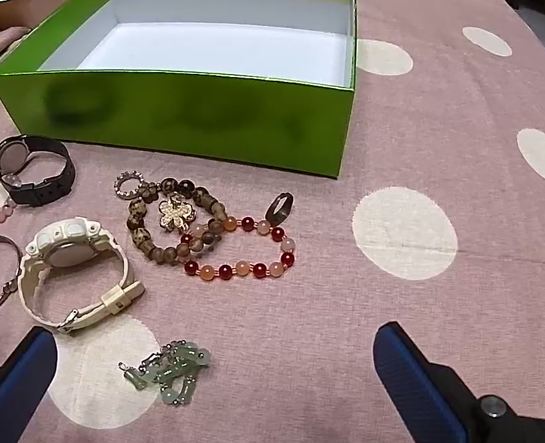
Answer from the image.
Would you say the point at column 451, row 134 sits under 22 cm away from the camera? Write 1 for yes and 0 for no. 0
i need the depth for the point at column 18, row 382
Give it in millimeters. The camera sees the point at column 18, row 382 at a depth of 73 mm.
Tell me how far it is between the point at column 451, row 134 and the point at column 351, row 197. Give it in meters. The direct distance between the point at column 451, row 134 and the point at column 351, row 197 works out to 0.12 m.
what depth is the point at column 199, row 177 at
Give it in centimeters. The depth of the point at column 199, row 177 is 26 cm.
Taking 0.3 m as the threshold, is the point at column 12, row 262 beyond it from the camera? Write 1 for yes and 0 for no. 0
